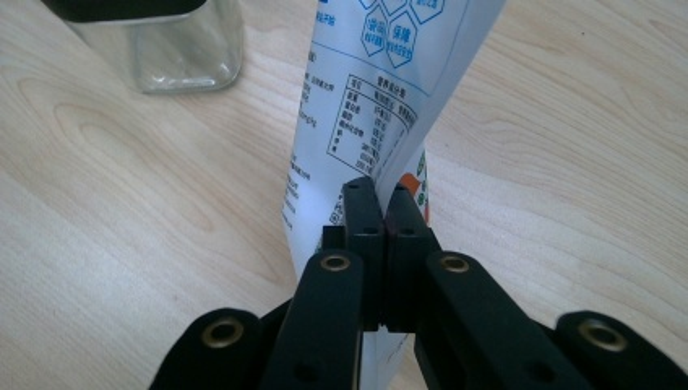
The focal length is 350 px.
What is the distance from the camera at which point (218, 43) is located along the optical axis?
7.59 inches

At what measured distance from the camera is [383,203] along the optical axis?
97 mm

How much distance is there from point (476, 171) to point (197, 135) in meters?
0.171

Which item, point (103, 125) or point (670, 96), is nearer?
point (103, 125)

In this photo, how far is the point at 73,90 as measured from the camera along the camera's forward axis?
217mm

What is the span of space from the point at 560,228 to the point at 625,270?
0.043m

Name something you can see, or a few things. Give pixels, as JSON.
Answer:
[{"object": "pouch", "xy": [382, 90]}]

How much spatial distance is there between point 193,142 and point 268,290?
0.324ft

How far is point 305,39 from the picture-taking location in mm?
233

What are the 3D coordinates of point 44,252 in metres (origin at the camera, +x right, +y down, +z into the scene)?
(-0.164, 0.032, 0.192)

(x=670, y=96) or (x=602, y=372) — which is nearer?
(x=602, y=372)

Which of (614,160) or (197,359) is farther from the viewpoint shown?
(614,160)

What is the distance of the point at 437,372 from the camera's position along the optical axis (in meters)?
0.067

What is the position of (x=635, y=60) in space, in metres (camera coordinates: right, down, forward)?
(0.200, -0.092, 0.240)

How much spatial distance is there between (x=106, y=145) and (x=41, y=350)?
4.48 inches

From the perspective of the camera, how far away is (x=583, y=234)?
0.683ft

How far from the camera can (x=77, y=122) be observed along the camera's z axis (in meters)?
0.212

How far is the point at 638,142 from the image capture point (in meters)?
0.225
